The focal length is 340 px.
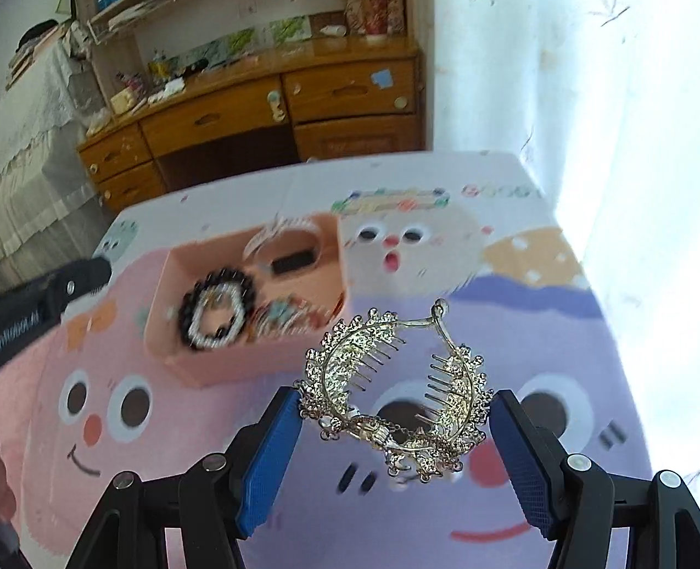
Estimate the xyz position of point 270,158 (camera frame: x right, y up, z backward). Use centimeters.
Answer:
(-27.7, 42.8, -107.2)

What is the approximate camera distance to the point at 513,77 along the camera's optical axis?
0.393 m

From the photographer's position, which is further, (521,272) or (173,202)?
(173,202)

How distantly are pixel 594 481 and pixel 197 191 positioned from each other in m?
0.560

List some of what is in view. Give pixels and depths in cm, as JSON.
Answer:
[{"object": "tray", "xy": [271, 358], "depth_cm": 25.8}]

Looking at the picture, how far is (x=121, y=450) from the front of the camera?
235mm

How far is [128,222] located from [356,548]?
56.5cm

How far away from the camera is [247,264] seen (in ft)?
1.135

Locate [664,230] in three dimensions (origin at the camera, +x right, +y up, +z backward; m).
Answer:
(0.210, 0.043, -0.153)

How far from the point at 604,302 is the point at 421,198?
0.231m

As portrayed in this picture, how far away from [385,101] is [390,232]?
625 mm

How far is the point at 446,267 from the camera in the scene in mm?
307

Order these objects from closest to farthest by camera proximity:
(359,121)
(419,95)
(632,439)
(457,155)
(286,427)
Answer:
(286,427) < (632,439) < (457,155) < (419,95) < (359,121)

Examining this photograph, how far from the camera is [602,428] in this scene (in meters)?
0.184

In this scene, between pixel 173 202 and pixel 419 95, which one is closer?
pixel 173 202

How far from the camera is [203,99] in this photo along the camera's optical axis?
793mm

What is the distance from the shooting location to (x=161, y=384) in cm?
27.3

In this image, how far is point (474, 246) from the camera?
0.318m
